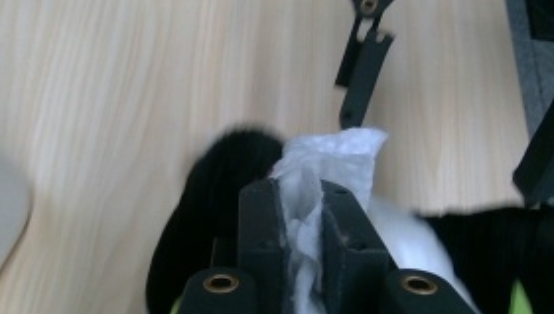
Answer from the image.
Quick one: depth of the crumpled white wipe at [324, 160]? Tell me briefly.
Roughly 99 millimeters from the viewpoint.
Quick one: depth of the spot at [409, 48]? Tell me briefly.
Roughly 313 millimeters from the viewpoint.
Quick one: depth of the spot at [223, 32]? Tell me briefly.
Roughly 304 millimeters from the viewpoint.
